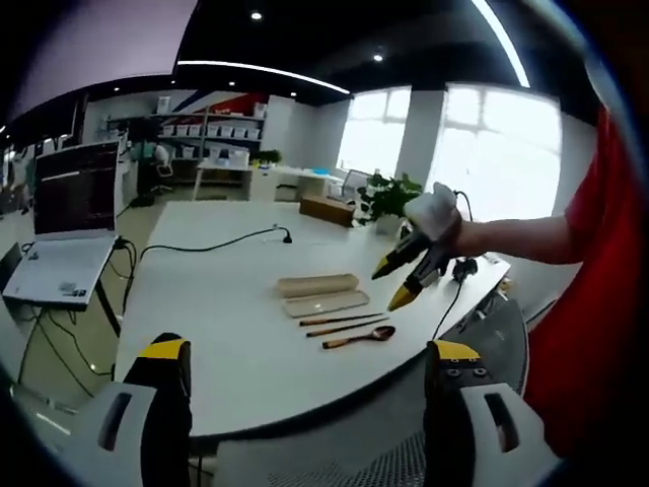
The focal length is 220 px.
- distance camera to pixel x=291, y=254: 75 cm
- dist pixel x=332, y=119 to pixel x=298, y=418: 560 cm
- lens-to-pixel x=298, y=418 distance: 26 cm
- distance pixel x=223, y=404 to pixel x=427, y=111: 342 cm
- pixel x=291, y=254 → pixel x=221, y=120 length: 555 cm
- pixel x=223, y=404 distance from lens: 24 cm
